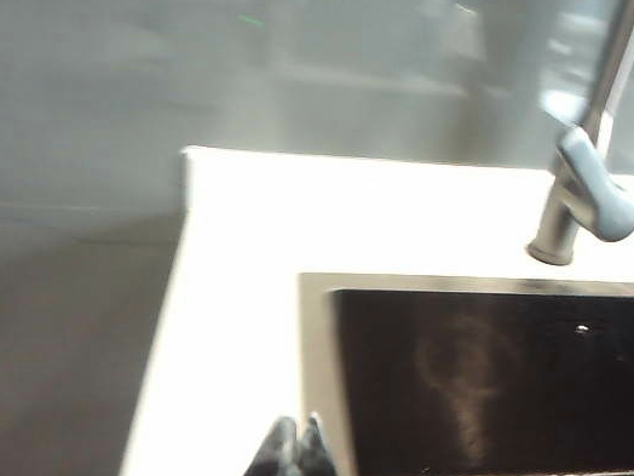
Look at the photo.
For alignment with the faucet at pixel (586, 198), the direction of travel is right.
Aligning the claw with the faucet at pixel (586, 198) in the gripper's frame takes 19 centimetres right and 11 centimetres down.
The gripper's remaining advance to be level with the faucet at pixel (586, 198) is 32 centimetres.
